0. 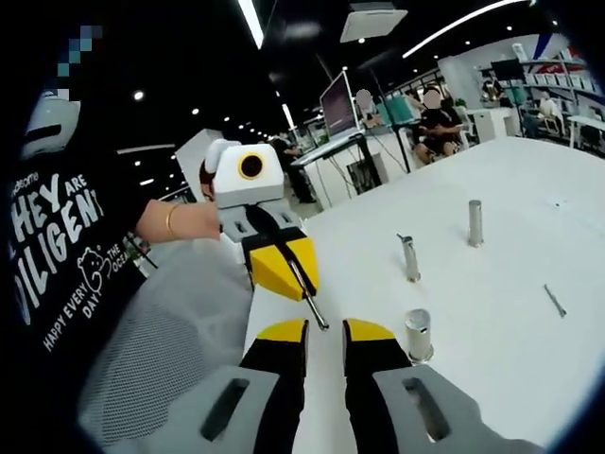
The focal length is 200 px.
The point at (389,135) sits 188.2 centimeters from the camera.
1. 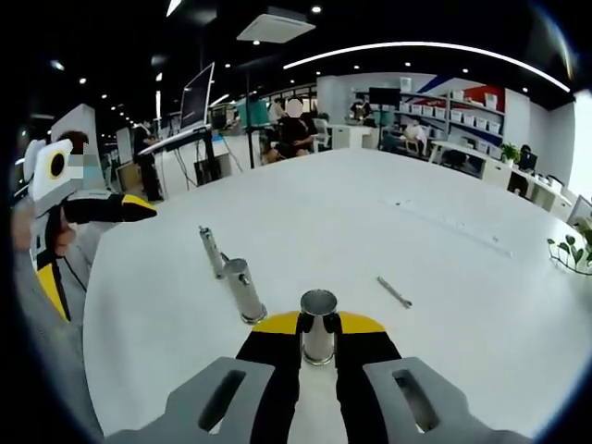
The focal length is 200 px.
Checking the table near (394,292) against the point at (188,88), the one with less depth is the table near (394,292).
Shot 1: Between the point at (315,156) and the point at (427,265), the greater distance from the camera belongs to the point at (315,156).
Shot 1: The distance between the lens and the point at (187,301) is 17.9 centimeters.
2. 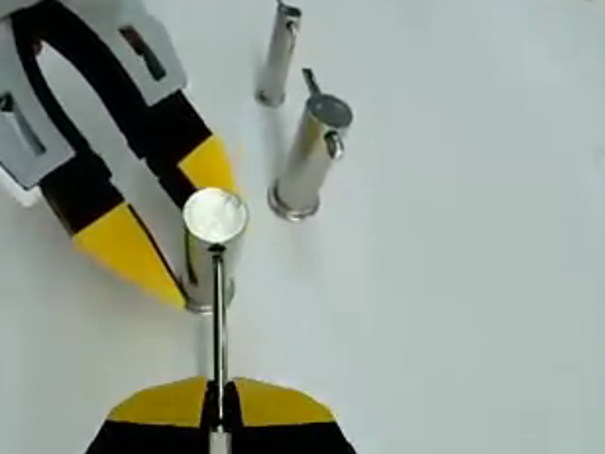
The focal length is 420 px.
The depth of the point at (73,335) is 15.0 centimeters.
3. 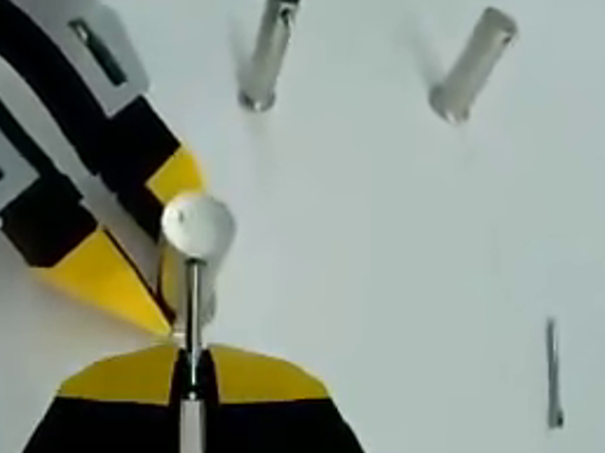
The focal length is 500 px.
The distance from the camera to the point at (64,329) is 16.1 centimeters.
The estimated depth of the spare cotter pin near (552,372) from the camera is 20.9 centimeters.
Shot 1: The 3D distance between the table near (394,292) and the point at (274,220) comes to 22.0 centimeters.
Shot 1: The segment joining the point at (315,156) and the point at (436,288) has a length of 69.6 centimeters.
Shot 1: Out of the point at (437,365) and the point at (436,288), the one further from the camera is the point at (436,288).
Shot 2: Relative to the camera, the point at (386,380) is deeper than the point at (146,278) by 4.1 centimeters.
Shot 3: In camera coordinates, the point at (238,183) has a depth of 21.1 centimeters.
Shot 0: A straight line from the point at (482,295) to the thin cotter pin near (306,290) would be 19.5 centimeters long.
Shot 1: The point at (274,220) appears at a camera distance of 32.7 centimeters.
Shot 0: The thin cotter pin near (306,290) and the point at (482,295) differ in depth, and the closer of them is the thin cotter pin near (306,290).
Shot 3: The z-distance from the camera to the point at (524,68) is 31.9 centimeters.
